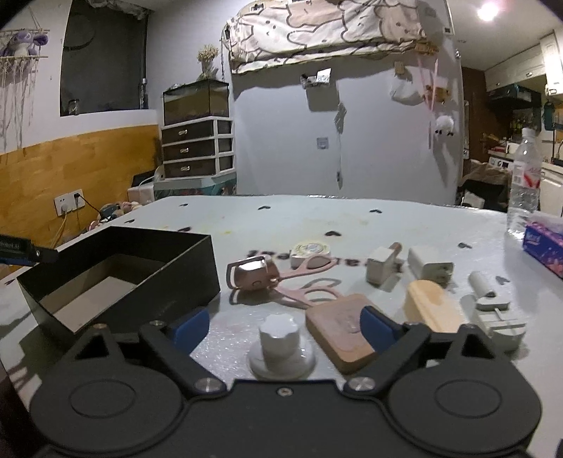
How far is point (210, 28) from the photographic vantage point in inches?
40.60

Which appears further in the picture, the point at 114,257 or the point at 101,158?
the point at 101,158

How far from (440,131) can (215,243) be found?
40.72 inches

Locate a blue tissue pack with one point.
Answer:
(543, 248)

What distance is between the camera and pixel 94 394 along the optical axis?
1.62 inches

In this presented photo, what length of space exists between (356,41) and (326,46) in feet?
0.45

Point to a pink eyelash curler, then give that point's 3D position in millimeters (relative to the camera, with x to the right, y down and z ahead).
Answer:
(260, 274), at (-28, 31, 270)

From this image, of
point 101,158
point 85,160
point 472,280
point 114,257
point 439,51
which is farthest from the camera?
point 101,158

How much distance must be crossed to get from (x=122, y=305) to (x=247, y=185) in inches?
48.88

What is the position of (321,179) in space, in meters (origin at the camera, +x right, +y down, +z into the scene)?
(0.161, -0.310, 1.214)

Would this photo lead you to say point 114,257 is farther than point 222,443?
Yes

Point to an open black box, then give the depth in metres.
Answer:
[115,272], 0.322 metres

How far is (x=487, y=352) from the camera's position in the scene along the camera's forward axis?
61mm

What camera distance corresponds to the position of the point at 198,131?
1080 mm

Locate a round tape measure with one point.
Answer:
[310,252]

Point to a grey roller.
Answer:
(492, 307)

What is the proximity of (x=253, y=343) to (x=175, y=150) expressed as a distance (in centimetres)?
119.7

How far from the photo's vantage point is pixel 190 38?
1082 millimetres

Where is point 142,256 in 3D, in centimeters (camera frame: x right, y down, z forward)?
(-19.3, 1.6, 31.1)

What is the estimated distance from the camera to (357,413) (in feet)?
0.15

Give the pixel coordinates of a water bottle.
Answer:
(523, 183)

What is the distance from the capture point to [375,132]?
3.439 feet

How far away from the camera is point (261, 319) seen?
0.24 metres
